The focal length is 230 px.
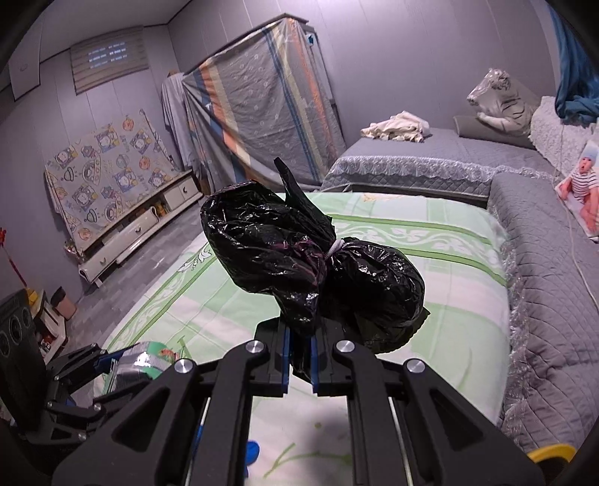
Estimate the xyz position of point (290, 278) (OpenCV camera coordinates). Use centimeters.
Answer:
(-0.4, 1.5, 9.4)

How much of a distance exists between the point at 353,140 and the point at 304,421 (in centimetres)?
229.9

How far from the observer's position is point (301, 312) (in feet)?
0.30

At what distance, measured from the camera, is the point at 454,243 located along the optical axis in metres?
0.35

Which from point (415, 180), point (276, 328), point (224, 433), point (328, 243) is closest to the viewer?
point (224, 433)

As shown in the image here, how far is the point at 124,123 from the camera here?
1.93 m

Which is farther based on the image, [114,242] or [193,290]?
[114,242]

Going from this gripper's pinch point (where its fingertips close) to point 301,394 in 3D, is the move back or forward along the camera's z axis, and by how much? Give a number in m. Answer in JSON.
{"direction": "forward", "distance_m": 0.106}

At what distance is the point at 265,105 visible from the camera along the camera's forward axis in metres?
1.75

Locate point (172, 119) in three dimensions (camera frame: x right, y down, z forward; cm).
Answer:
(-166.7, -161.8, 235.0)

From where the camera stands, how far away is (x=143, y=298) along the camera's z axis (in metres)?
0.48

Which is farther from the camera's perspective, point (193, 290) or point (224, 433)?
point (193, 290)

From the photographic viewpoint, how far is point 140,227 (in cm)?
226.3

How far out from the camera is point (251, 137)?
2023 millimetres

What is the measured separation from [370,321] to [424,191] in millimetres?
1231

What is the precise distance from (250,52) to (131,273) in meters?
2.39

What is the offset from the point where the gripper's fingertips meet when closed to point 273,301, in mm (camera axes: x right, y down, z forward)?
(-45, 62, 250)

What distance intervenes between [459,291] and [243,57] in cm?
222.8

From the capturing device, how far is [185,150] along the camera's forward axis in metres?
2.60

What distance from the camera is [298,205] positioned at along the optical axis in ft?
0.41

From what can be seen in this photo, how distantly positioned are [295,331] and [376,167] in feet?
4.17

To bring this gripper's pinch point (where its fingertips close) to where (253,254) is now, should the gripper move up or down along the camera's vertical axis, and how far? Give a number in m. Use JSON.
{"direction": "up", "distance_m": 0.032}

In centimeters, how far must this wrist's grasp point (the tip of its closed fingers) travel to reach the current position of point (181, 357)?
31.4

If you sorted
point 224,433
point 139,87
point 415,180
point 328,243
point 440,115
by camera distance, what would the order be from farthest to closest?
point 139,87 → point 440,115 → point 415,180 → point 328,243 → point 224,433

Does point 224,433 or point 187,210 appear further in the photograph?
point 187,210

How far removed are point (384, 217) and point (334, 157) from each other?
1515 mm

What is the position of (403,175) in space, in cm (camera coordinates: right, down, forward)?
(57.0, -37.3, 113.2)
